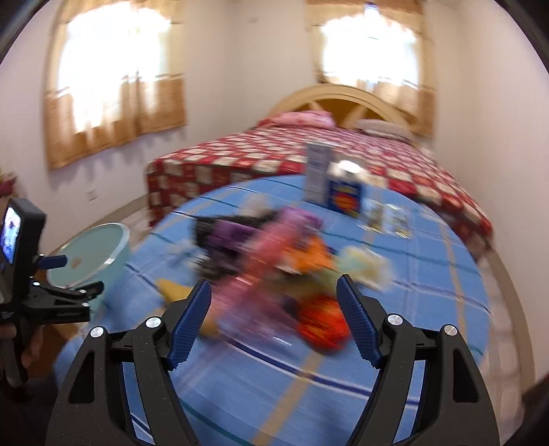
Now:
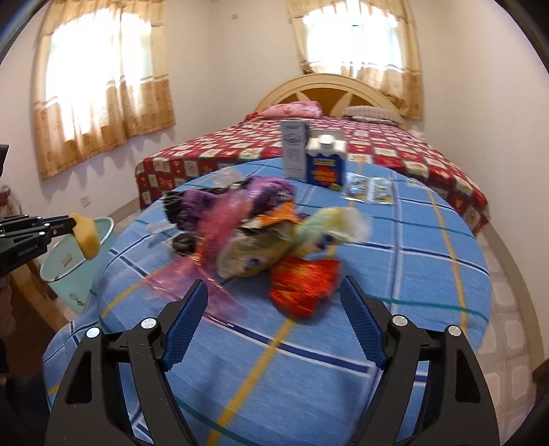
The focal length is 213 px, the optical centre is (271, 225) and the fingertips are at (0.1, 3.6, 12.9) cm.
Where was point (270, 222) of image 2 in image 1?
[306, 265]
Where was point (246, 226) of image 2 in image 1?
[282, 267]
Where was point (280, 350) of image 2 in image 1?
[309, 380]
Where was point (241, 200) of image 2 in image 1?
[275, 237]
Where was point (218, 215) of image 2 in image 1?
[255, 253]
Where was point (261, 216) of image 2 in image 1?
[294, 254]
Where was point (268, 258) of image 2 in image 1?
[297, 294]
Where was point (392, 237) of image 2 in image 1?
[406, 272]
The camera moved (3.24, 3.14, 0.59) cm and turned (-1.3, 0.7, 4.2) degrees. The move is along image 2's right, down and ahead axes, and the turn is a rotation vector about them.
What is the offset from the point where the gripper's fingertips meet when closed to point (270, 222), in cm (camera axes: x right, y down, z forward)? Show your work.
Match in image 1: (306, 265)
Lens distortion: small
With the camera's turn undone = (306, 265) rotated by (1.3, -0.7, -4.2) degrees = (306, 257)
Parallax in x = 306 − 270 = 36 px
Pixels from centre = 306 − 271 = 35 px
Depth = (focal length × move right − pixels from centre × move ahead) ÷ parallax = (213 × 3.24 − 35 × 0.59) ÷ 36 = (690.12 − 20.65) ÷ 36 = 669.47 ÷ 36 = 18.6 cm
Right of the camera = (x − centre x) × depth ÷ focal length = (270 − 271) × 18.6 ÷ 213 = -0.1 cm
Down from the camera = (y − centre y) × depth ÷ focal length = (222 − 225) × 18.6 ÷ 213 = -0.3 cm
Offset = (right, down, depth) − fingertips = (-0.1, -0.3, 18.6) − (0.1, 3.6, 12.9) = (-0.2, -3.9, 5.7) cm
If I closed now, would that point be between the fingertips? no
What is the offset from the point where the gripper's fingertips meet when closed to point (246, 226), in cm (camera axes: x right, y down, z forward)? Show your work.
Match in image 1: (282, 267)
Lens distortion: small
With the camera's turn undone = (282, 267) rotated by (1.3, -0.7, -4.2) degrees = (282, 261)
Parallax in x = 282 − 246 = 36 px
Pixels from centre = 282 − 271 = 11 px
Depth = (focal length × move right − pixels from centre × move ahead) ÷ parallax = (213 × 3.24 − 11 × 0.59) ÷ 36 = (690.12 − 6.49) ÷ 36 = 683.63 ÷ 36 = 19.0 cm
Right of the camera = (x − centre x) × depth ÷ focal length = (246 − 271) × 19.0 ÷ 213 = -2.2 cm
Down from the camera = (y − centre y) × depth ÷ focal length = (226 − 225) × 19.0 ÷ 213 = 0.1 cm
Offset = (right, down, depth) − fingertips = (-2.2, 0.1, 19.0) − (0.1, 3.6, 12.9) = (-2.3, -3.5, 6.1) cm
If I closed now, would that point be between the fingertips? no
